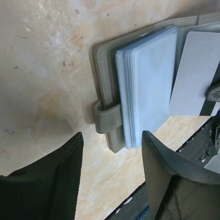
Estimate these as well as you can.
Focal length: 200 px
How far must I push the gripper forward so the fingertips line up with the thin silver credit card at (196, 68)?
roughly 6.4 centimeters
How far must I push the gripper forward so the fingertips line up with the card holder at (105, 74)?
roughly 3.0 centimeters
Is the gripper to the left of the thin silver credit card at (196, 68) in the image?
yes
